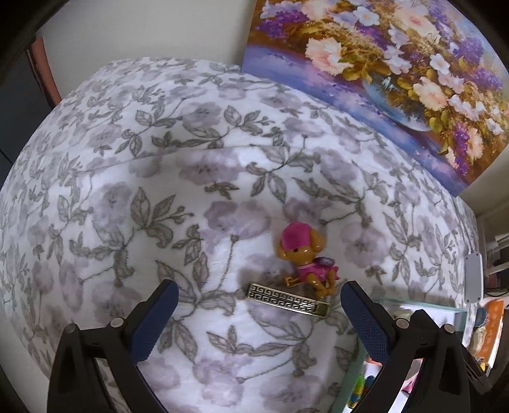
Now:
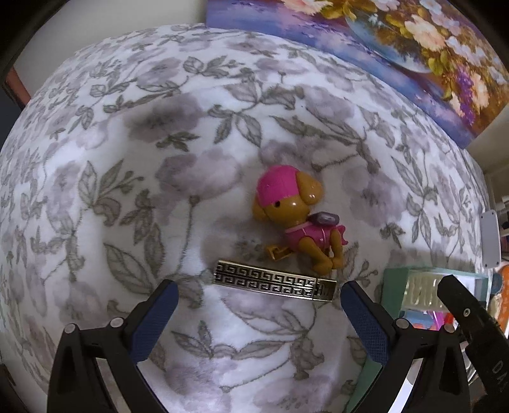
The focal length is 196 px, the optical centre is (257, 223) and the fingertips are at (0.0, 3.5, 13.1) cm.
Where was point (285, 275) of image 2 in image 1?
[295, 297]
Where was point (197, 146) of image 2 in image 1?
[237, 196]
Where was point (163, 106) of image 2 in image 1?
[210, 157]
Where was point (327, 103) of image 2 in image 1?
[337, 167]
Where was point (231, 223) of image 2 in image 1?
[261, 258]
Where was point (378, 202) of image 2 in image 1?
[366, 249]
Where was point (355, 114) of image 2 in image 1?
[357, 177]
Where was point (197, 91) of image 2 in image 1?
[238, 148]
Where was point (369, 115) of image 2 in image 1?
[369, 177]
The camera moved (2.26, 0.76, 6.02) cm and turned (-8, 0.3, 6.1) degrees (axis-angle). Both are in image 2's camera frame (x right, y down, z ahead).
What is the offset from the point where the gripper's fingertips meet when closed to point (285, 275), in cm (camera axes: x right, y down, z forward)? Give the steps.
In image 1: (295, 297)
Lens distortion: too large to triangulate
Estimated depth: about 11.6 cm
Right of the camera = (x - centre x) * depth / focal length = (285 - 257) * 11.6 / 196 = 1.7 cm
Down from the camera = (y - centre y) * depth / focal length = (275 - 223) * 11.6 / 196 = 3.1 cm
From the fingertips = (right, down, depth) - fingertips = (1.7, 3.1, 11.6) - (0.0, 3.5, 13.1) = (1.7, -0.4, -1.5) cm
Would closing now pinch that exact spot? yes
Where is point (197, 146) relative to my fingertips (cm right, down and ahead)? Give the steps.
In image 1: (237, 196)
Lens distortion: too large to triangulate
Estimated depth: about 14.8 cm
Right of the camera: about -5.0 cm
Down from the camera: about -6.3 cm
From the fingertips = (right, down, depth) - fingertips = (-5.0, -6.3, 14.8) - (0.0, 3.5, 13.1) = (-5.0, -9.8, 1.7) cm
Would closing now pinch that exact spot? no
